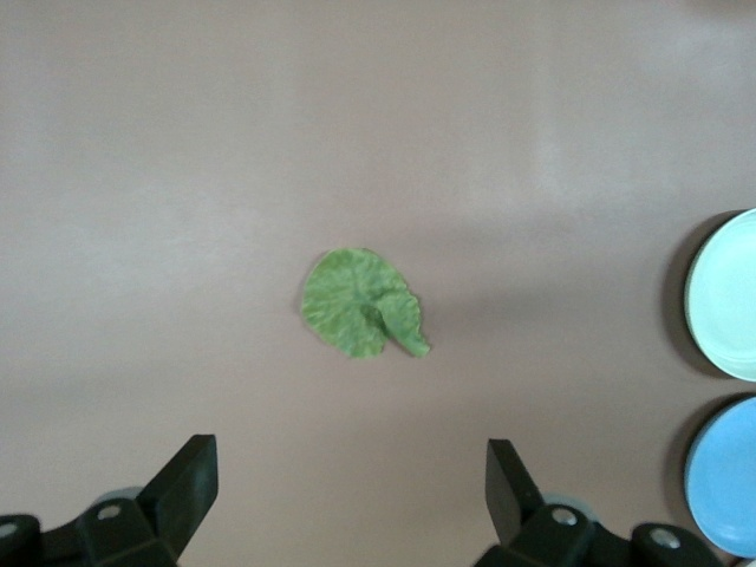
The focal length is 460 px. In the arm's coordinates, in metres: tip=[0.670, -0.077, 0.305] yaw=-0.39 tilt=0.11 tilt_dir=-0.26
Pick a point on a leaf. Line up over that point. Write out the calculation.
Leaf: at (358, 304)
Where the gripper would land: (339, 327)
Gap right in the picture ≈ 0.020 m
Gap up in the picture ≈ 0.023 m
Picture right, in the arm's axes = (cos(yaw), sin(yaw)) = (cos(-0.39), sin(-0.39)) = (0.925, -0.380)
Picture up, in the arm's axes = (-sin(yaw), cos(yaw)) = (0.380, 0.925)
Move = gap right · picture right + gap up · picture up = 0.020 · (0.925, -0.380) + 0.023 · (0.380, 0.925) = (0.027, 0.014) m
Target = tip + move = (0.670, -0.077) + (0.027, 0.014) = (0.697, -0.063) m
Length of the move = √(0.027² + 0.014²) = 0.030 m
Lined up before the move (within 0.02 m)? 0.030 ≥ 0.02, so no
